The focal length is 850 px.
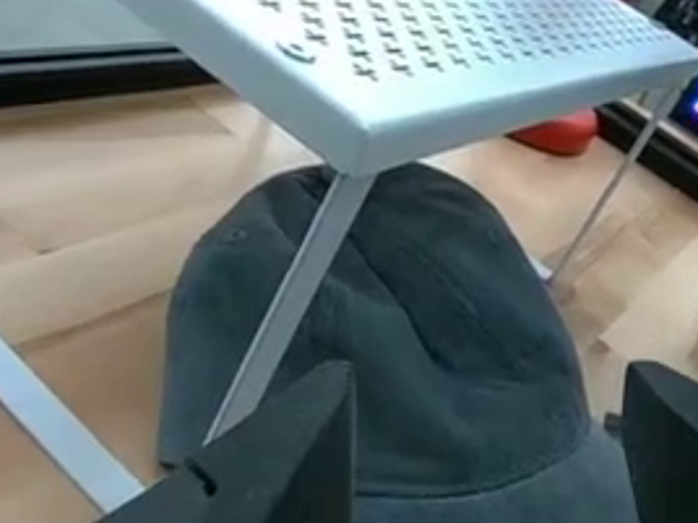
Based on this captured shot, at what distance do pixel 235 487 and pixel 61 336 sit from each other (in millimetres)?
239

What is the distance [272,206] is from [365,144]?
0.128 meters

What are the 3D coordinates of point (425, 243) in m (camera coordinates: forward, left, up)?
(0.289, -0.027, 0.006)

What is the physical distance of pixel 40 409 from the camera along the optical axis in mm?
267

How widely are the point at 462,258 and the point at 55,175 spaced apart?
18.1 centimetres

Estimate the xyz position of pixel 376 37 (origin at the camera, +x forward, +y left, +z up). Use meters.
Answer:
(0.202, -0.007, 0.054)

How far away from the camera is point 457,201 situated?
0.303 metres

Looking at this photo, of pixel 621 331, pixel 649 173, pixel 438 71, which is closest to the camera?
pixel 438 71

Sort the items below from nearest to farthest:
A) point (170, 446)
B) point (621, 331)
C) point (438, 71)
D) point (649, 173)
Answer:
point (438, 71)
point (170, 446)
point (621, 331)
point (649, 173)

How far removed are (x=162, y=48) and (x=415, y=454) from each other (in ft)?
0.975

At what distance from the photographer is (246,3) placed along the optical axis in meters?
0.187

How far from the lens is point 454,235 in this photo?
0.960 ft

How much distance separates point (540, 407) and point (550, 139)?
1.174ft

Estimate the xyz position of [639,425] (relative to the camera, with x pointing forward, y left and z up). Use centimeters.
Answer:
(9.8, -3.4, -1.9)

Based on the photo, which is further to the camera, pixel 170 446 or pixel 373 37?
pixel 170 446

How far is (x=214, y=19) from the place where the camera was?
0.574 ft

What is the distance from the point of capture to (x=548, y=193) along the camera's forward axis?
0.549 metres

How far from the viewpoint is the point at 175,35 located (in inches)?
7.12

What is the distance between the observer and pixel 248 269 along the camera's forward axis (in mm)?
267

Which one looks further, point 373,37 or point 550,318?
point 550,318

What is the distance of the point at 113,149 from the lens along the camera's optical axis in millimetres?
392

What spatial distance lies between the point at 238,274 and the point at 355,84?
107 millimetres

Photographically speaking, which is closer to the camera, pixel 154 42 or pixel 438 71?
pixel 438 71
